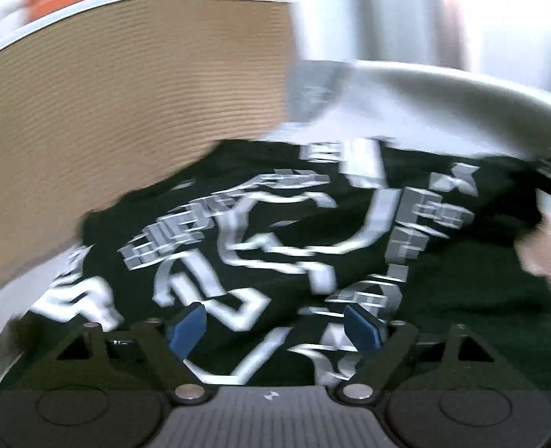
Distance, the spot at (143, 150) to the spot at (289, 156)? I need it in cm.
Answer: 27.5
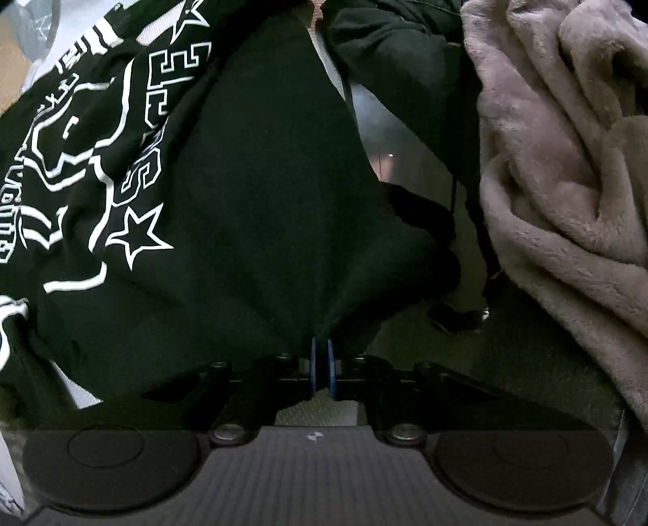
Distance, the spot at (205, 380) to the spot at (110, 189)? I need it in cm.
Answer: 24.2
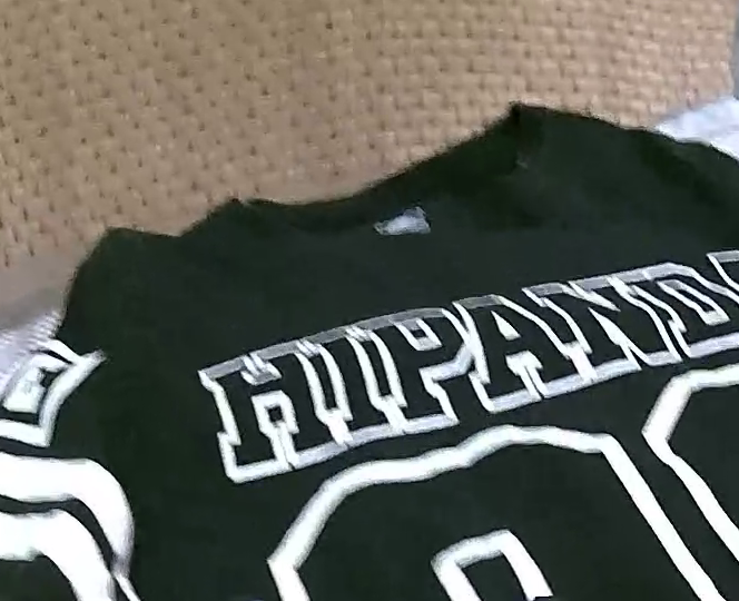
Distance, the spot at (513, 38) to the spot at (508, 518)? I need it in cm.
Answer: 34.7
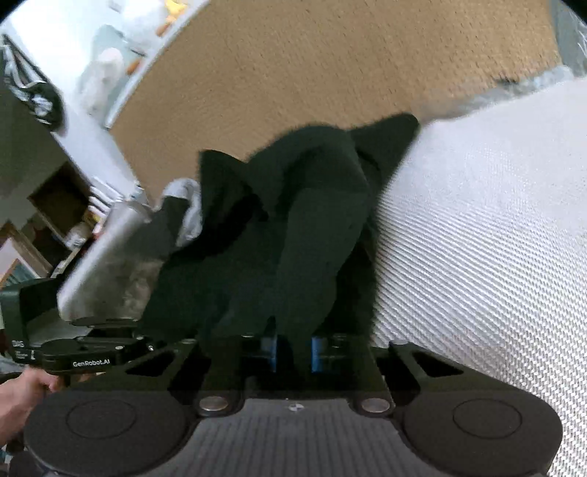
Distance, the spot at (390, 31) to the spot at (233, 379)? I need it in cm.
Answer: 45.2
